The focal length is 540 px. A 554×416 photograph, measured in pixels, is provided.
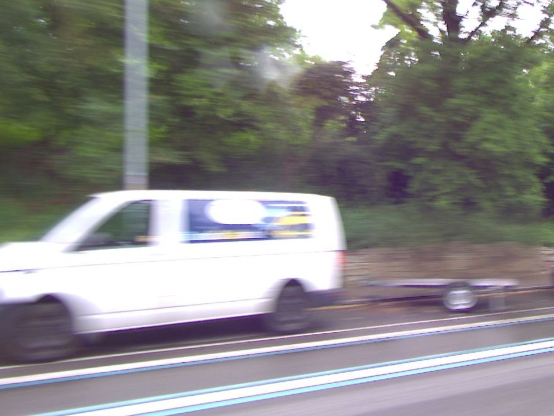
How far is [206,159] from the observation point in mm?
12589

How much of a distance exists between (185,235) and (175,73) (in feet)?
24.4

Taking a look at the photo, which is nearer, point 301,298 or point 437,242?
point 301,298

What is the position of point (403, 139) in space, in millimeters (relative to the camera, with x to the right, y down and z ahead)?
(3842, -2019, 16034)

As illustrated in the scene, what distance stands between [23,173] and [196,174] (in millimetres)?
3659

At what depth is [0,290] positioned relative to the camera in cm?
644

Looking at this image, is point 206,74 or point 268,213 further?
point 206,74

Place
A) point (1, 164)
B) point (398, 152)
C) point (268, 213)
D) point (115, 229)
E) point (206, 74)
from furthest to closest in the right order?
point (398, 152)
point (1, 164)
point (206, 74)
point (268, 213)
point (115, 229)

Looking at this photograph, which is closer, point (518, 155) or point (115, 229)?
point (115, 229)

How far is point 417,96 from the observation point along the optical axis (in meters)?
14.1

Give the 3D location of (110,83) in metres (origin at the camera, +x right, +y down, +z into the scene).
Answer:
(-3.55, -2.60, 12.58)

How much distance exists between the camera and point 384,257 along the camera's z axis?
1303 cm

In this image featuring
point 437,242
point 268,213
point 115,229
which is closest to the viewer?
point 115,229

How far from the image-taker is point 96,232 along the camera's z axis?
6.70 m

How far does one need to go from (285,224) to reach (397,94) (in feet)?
29.2

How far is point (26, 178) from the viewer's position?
494 inches

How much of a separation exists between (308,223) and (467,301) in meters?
3.47

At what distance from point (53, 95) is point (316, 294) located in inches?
315

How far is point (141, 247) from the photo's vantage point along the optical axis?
6.98 m

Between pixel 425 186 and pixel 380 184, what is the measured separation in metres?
1.27

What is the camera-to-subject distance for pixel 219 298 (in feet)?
24.1

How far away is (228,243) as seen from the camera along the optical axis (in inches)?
292

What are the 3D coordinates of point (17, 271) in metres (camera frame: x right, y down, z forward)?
(-2.80, 0.68, 6.55)
